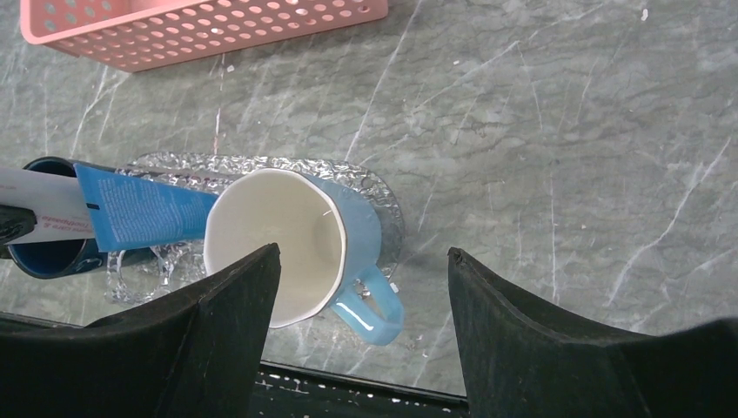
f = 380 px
A person faces the camera. To push the dark blue mug at (x=57, y=259) toward the white mug at (x=280, y=206), which way should they slide it, their left or right?

left

If someone looked at this image through the back of the sheet, on which side of the white mug at (x=280, y=206) would they see the dark blue mug at (x=57, y=259), right or left?

right

Should the photographer's focus distance for the light-blue handle at (x=378, y=328) be set farther or nearer compared with that for the dark blue mug at (x=57, y=259)?

nearer

